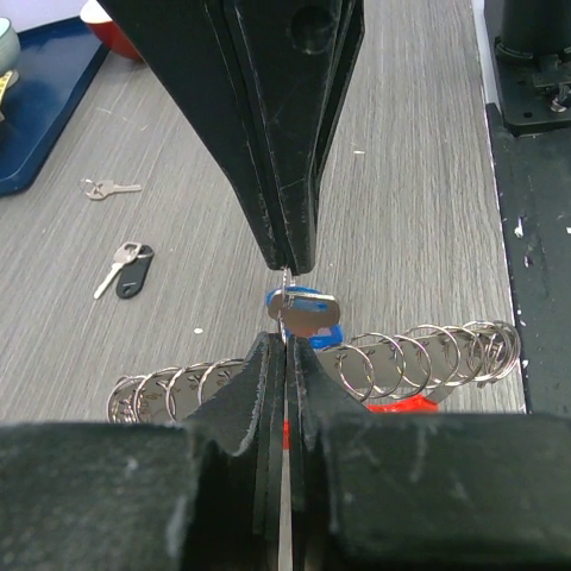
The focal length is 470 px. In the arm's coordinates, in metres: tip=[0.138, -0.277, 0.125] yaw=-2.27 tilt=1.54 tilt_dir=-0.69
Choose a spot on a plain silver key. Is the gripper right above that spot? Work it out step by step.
Plain silver key: at (129, 250)
Spot straight below the gripper: (348, 456)
Error right in the image ~ -0.156 m
Error up in the image ~ 0.170 m
Image right, in the arm's axes = (cos(yaw), sin(yaw)) = (cos(-2.27), sin(-2.27)) = (-0.644, -0.765)
Image up, in the arm's axes = (-sin(yaw), cos(yaw)) = (0.765, -0.644)
Move = error right * image right + error up * image up = -0.156 * (-0.644, -0.765) + 0.170 * (0.765, -0.644) = (0.231, 0.010) m
New position = tip + move = (0.138, -0.277) + (0.231, 0.010) = (0.369, -0.267) m
Distance to move = sqrt(0.231**2 + 0.010**2) = 0.231 m
Lined up (within 0.02 m)? 0.231 >= 0.02, so no
